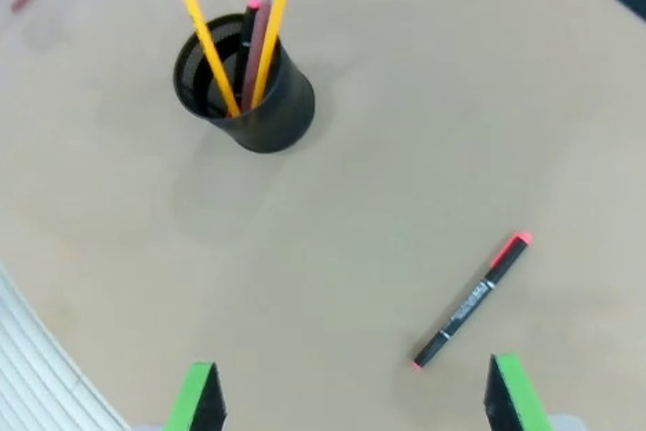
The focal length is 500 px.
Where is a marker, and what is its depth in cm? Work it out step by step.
Pixel: (519, 241)
Endpoints: (417, 369), (527, 232)
Apparent size = sqrt((527 - 417)^2 + (369 - 232)^2) = 176 px
Actual size ≈ 13.7 cm
Depth = focal length * actual size / apparent size = 500 * 13.7 / 176 = 38.9 cm
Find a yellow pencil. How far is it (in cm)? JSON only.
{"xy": [191, 2], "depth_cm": 31.7}
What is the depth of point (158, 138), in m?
0.447
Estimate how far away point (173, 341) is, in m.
0.427
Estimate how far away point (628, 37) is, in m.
0.379
